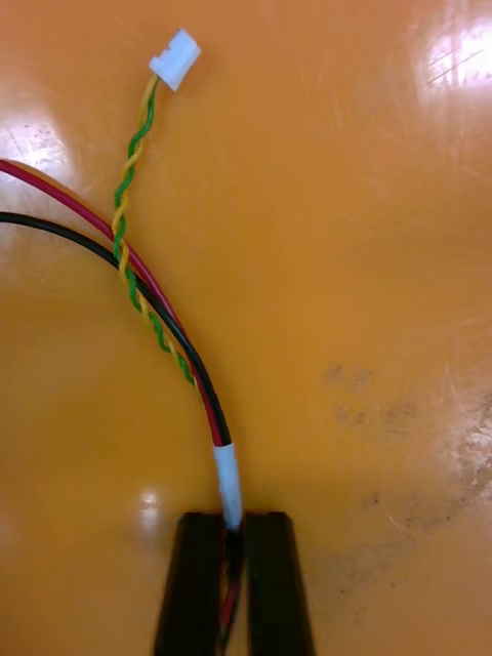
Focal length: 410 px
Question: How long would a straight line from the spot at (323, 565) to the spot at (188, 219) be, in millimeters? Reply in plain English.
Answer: The spot at (323, 565) and the spot at (188, 219) sit about 93mm from each other.

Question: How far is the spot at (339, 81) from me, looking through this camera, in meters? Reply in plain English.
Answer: From where the picture was taken, the spot at (339, 81) is about 0.072m away.

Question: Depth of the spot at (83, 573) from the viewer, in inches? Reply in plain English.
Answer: The distance from the camera to the spot at (83, 573) is 4.2in.

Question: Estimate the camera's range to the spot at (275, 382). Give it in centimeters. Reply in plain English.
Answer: Relative to the camera, the spot at (275, 382) sits at a depth of 9.0cm.

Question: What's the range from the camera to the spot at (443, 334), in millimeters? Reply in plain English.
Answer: The range from the camera to the spot at (443, 334) is 86mm.

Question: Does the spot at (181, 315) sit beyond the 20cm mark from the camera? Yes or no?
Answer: No.

